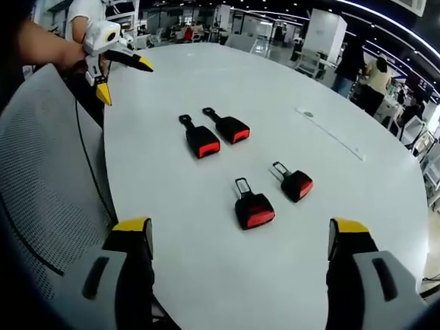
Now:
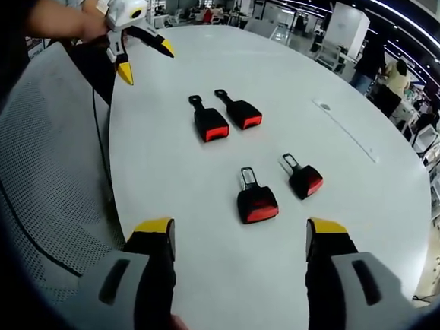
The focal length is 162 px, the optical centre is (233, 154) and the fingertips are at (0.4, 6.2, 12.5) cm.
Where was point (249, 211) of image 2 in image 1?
[248, 218]
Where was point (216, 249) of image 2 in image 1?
[219, 255]
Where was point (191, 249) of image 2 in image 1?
[193, 256]
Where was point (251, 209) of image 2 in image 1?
[249, 216]
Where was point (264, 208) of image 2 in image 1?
[260, 213]
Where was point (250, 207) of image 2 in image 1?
[248, 213]
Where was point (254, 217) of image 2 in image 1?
[253, 222]
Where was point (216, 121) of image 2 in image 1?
[207, 137]
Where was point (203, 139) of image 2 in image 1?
[196, 156]
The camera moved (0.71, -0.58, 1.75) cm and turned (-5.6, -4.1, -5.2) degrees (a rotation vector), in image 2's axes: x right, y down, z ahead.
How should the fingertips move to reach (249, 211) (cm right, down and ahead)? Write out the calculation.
In image 1: (248, 218)
Lens distortion: too large to triangulate
Depth ≈ 20.9 cm
Right of the camera ≈ 2.2 cm
Down from the camera ≈ 7.7 cm
From the fingertips = (right, down, depth) − fingertips = (2.2, 7.7, 20.9) − (0.4, 6.2, 12.5) = (1.8, 1.5, 8.4) cm
Would closing now pinch that exact spot? no
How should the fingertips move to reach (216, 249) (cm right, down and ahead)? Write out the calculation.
In image 1: (219, 255)
Lens distortion: too large to triangulate
Depth ≈ 19.1 cm
Right of the camera ≈ -2.3 cm
Down from the camera ≈ 12.7 cm
From the fingertips = (right, down, depth) − fingertips = (-2.3, 12.7, 19.1) − (0.4, 6.2, 12.5) = (-2.7, 6.5, 6.6) cm
Would closing now pinch that exact spot? no
